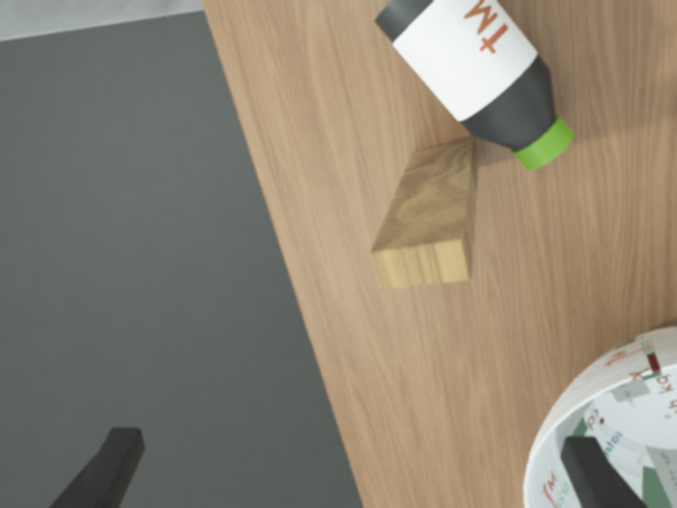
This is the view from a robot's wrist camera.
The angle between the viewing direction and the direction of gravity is 32°.
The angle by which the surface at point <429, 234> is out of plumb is 0°.
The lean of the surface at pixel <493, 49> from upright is 60°.
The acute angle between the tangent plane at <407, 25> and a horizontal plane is 25°.
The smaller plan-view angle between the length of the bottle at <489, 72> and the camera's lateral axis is 45°.
